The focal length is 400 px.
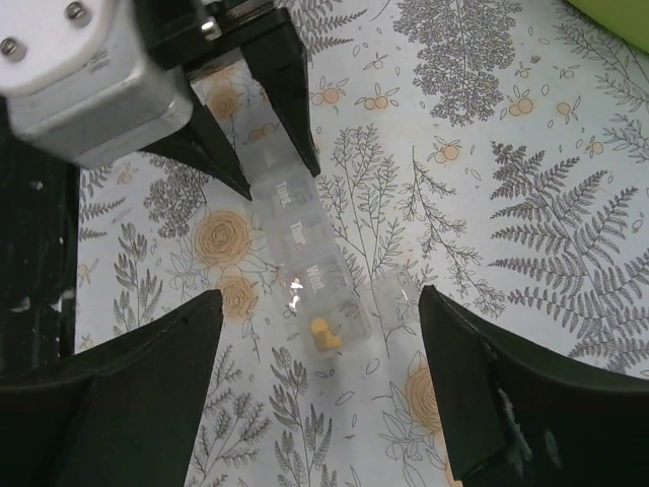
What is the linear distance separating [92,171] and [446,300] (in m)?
0.28

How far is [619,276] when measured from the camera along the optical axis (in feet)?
0.76

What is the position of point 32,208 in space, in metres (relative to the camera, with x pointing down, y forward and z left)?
(-0.030, 0.300, 0.222)

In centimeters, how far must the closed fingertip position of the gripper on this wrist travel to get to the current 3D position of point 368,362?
10.5

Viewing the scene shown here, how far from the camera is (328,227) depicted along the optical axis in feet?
0.81

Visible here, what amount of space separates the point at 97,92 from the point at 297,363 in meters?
0.19

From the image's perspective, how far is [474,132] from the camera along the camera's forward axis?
0.26 meters

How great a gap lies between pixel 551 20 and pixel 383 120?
0.452ft

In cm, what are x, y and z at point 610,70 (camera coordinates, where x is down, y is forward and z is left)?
(-11.8, 26.2, -19.0)

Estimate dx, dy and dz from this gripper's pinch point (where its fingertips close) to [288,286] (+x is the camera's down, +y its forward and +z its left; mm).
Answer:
(6, 106, 22)

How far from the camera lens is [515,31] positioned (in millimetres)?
278

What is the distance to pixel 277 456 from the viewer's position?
0.23 metres

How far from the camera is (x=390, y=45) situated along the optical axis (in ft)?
0.95

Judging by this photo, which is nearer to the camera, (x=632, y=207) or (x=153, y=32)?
(x=153, y=32)

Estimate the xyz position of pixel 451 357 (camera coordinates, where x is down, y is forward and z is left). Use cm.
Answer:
(3.1, 11.3, -3.6)

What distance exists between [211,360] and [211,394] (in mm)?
127

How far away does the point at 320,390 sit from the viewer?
0.780 ft

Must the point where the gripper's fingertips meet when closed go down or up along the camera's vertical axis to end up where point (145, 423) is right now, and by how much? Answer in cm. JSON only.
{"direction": "down", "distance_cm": 1.9}

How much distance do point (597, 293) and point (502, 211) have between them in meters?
0.07

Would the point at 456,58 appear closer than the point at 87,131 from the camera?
No

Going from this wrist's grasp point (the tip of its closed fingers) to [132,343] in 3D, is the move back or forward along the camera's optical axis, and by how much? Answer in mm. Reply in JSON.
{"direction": "back", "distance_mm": 56}

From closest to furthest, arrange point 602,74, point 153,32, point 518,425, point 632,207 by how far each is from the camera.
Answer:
point 518,425 < point 153,32 < point 632,207 < point 602,74

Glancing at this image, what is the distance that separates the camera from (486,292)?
23.8cm

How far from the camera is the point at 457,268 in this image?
244 millimetres

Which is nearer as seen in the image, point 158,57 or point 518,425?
point 518,425

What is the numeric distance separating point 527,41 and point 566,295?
0.583 feet

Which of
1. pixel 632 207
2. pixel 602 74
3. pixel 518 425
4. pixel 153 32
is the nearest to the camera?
pixel 518 425
